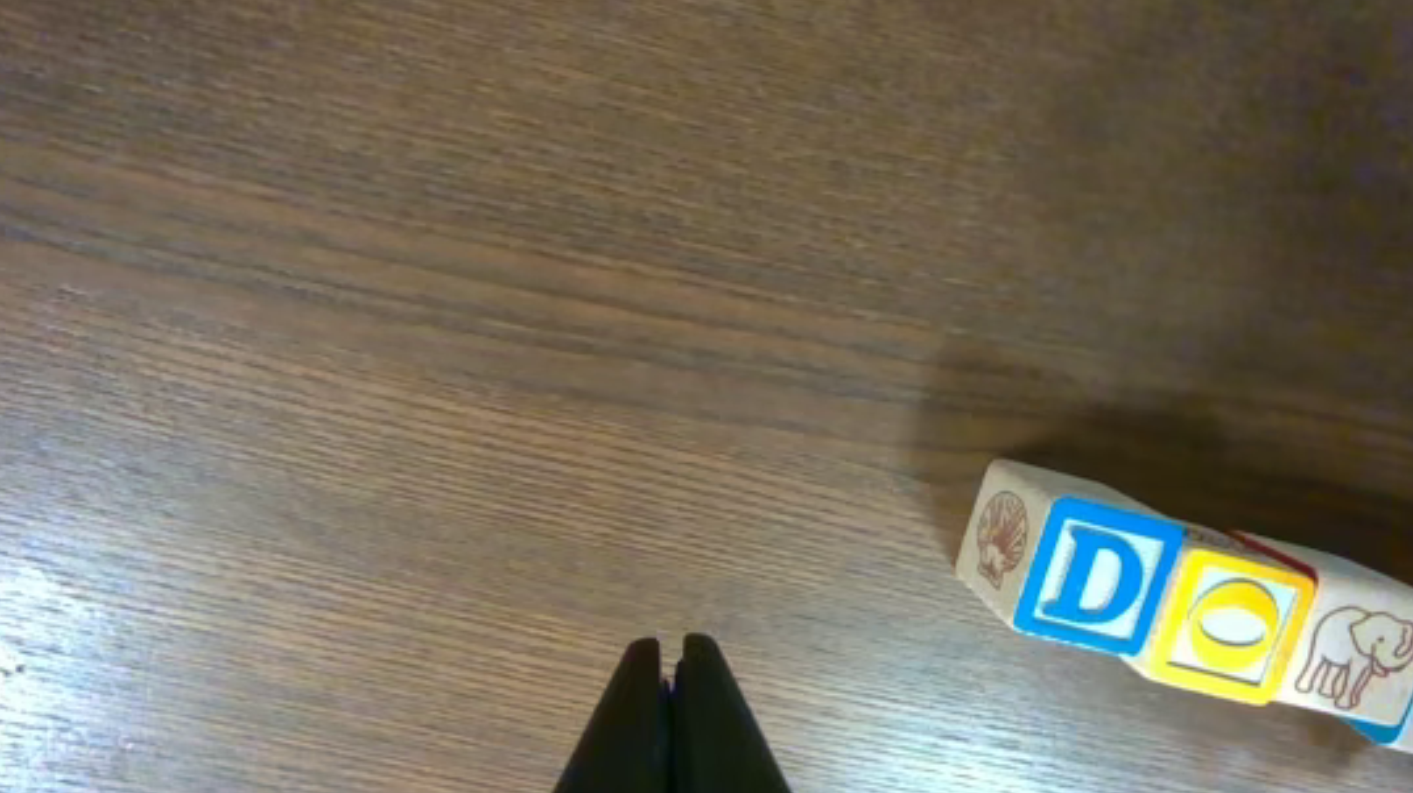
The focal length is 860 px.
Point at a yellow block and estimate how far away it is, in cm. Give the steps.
Location: (1240, 600)
Opposite edges: (1205, 691), (1248, 561)
Size in pixels = sqrt((1248 - 1205)^2 + (691 - 561)^2) = 137 px
Real size ≈ 2.9 cm
Depth = focal length * real size / size in pixels = 860 * 2.9 / 137 = 18.2 cm
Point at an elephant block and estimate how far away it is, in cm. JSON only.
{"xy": [1072, 550], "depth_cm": 17.2}
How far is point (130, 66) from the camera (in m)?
0.174
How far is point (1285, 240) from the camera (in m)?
0.196
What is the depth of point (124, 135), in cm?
17.6
